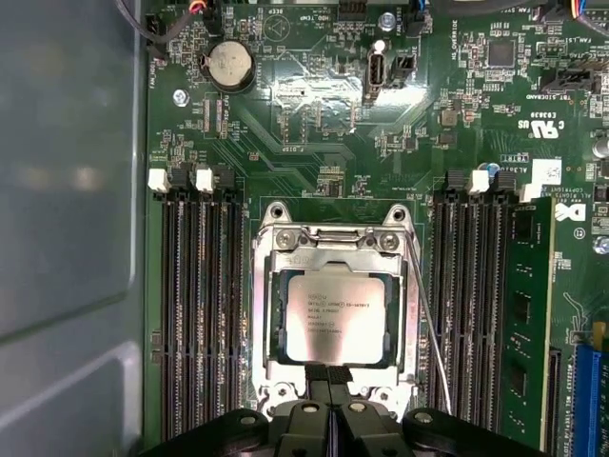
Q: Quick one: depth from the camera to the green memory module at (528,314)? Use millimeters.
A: 149 millimeters
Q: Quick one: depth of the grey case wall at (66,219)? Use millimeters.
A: 126 millimeters
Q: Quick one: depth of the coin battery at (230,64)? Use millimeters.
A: 167 millimeters
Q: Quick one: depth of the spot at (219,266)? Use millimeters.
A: 174 millimeters
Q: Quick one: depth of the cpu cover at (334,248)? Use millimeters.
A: 167 millimeters
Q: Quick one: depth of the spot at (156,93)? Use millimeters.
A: 175 millimeters
